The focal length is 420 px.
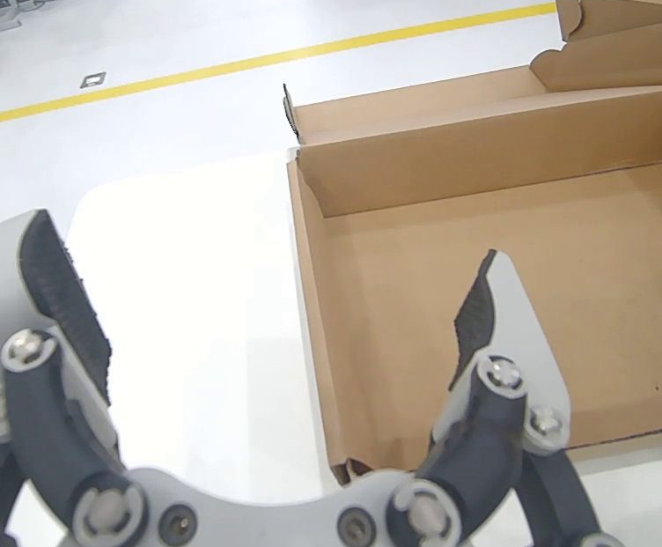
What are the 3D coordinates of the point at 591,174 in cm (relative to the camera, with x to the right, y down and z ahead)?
(21.3, -8.1, 36.6)

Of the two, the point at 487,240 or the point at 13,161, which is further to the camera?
the point at 13,161

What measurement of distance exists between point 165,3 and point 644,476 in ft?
9.856

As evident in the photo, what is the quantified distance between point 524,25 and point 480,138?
1905 millimetres

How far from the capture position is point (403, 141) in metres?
0.326

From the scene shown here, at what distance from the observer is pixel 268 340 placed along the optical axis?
0.303 meters

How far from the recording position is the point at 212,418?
0.272 m

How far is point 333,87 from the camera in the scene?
65.60 inches

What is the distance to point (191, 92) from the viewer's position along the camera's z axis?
1.751m

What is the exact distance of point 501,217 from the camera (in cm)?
34.8

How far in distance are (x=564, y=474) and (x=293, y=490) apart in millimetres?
195

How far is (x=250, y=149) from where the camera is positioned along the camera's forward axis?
4.911 feet

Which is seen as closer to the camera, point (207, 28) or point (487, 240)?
point (487, 240)

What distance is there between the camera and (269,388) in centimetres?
28.4

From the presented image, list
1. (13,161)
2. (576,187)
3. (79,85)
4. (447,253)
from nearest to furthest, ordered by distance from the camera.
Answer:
(447,253) < (576,187) < (13,161) < (79,85)

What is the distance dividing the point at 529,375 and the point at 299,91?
1.762m

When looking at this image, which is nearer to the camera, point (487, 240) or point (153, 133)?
point (487, 240)

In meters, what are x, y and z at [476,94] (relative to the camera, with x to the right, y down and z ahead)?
(0.178, -0.218, 0.522)

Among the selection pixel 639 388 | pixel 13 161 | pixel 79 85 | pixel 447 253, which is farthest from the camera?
pixel 79 85

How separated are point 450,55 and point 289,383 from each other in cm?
180.7

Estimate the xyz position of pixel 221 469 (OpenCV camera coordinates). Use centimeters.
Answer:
(-6.5, 11.7, 25.5)

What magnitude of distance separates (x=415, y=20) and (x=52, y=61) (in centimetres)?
199.4

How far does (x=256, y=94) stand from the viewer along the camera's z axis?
5.542ft
